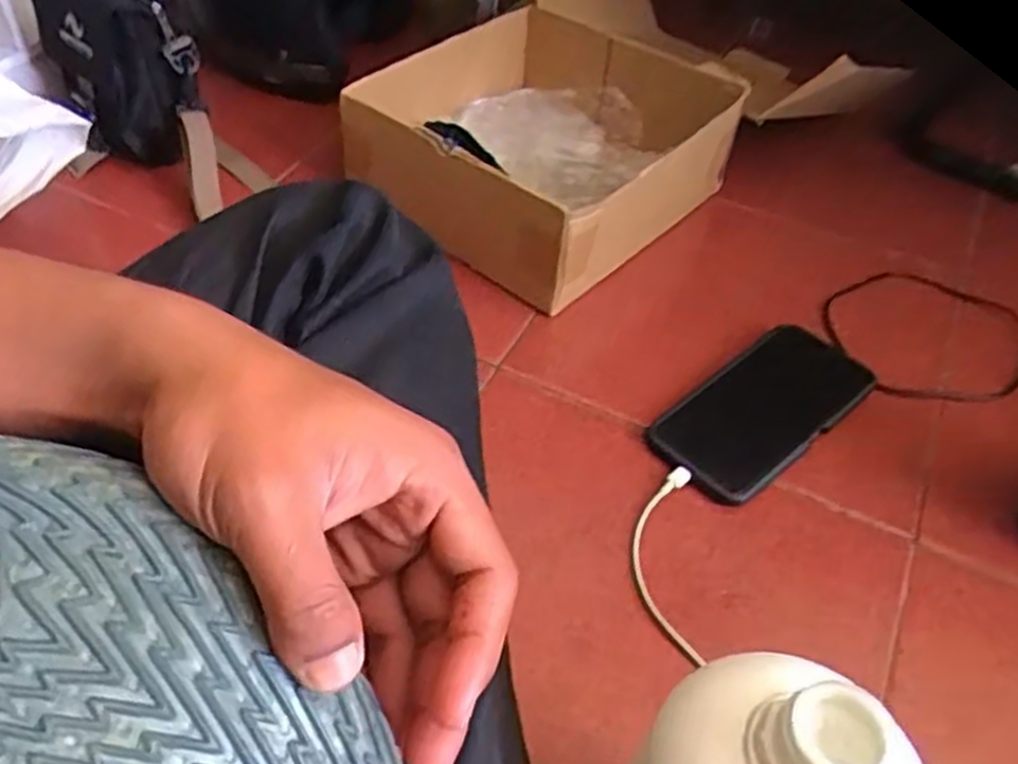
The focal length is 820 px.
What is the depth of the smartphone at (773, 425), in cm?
56.9
